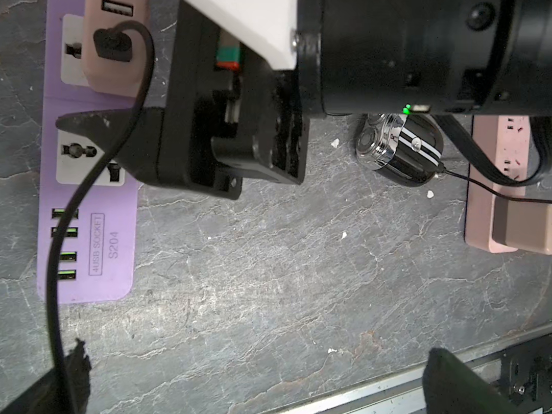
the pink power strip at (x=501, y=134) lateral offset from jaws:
right by 22.1 centimeters
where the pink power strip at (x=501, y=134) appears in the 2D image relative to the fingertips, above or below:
above
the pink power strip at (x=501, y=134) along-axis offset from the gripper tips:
23.0 centimeters
